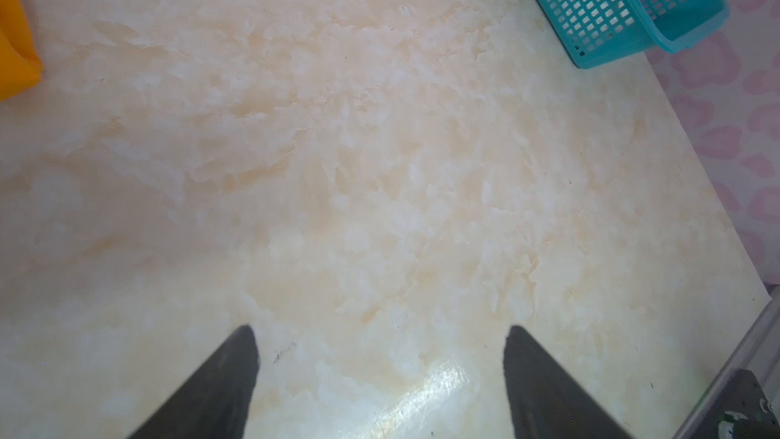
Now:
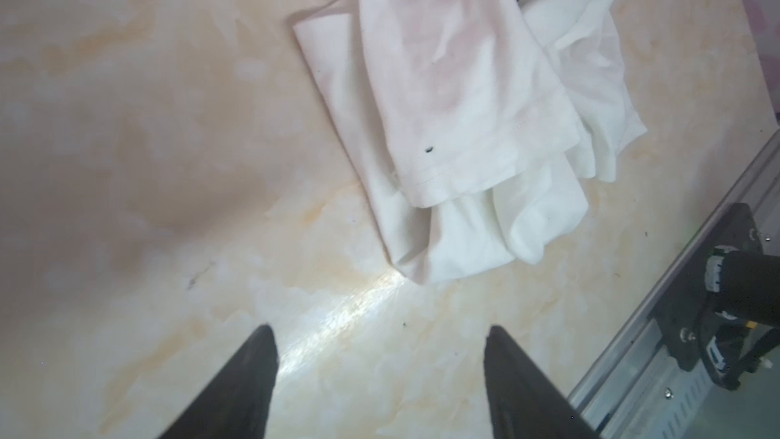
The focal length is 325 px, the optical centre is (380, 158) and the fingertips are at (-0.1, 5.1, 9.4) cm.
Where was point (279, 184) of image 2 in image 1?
[348, 287]
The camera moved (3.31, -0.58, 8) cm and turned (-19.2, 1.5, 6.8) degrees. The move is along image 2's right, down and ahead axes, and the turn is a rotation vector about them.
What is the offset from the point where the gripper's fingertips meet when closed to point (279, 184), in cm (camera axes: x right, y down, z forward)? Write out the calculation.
Same point in image 1: (348, 287)
Lens distortion: small
Without the rotation = (348, 287) rotated by (19.2, -1.5, -6.8) degrees = (350, 175)
Disparity in x = 350 - 279 = 71 px
Pixels from centre = 350 - 380 = -30 px
Depth = (focal length * move right - pixels from centre * move ahead) / disparity = (325 * 3.31 - (-30) * 8) / 71 = (1075.75 - (-240)) / 71 = 1315.75 / 71 = 18.5 cm
Right of the camera = (x - centre x) * depth / focal length = (279 - 380) * 18.5 / 325 = -5.7 cm
Down from the camera = (y - centre y) * depth / focal length = (184 - 158) * 18.5 / 325 = 1.5 cm
Offset = (right, down, depth) - fingertips = (-5.7, 1.5, 18.5) - (-0.1, 5.1, 9.4) = (-5.6, -3.6, 9.1) cm
Between the fingers? no
